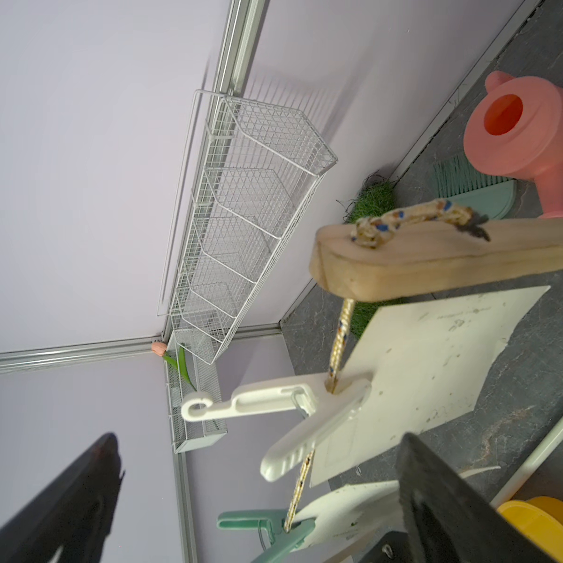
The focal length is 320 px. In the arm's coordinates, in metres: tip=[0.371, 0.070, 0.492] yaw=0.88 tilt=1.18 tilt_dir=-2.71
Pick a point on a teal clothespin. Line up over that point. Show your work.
Teal clothespin: at (279, 540)
Where the gripper would land: right of the image
Gap right in the image: about -0.073 m
Gap up in the image: about -0.102 m
Image right, in the arm's axes = (cos(yaw), sin(yaw)) = (cos(0.88), sin(0.88)) = (0.637, 0.771)
Image up, in the arm's axes = (-sin(yaw), cos(yaw)) = (-0.771, 0.637)
Move = gap right * image right + gap up * image up = -0.073 * (0.637, 0.771) + (-0.102) * (-0.771, 0.637) = (0.032, -0.121) m
Target = tip + move = (0.371, 0.070) + (0.032, -0.121) = (0.403, -0.051) m
Length of the move = sqrt(0.032^2 + (-0.121)^2) = 0.125 m
Lined up before the move (within 0.02 m)? 0.125 >= 0.02, so no
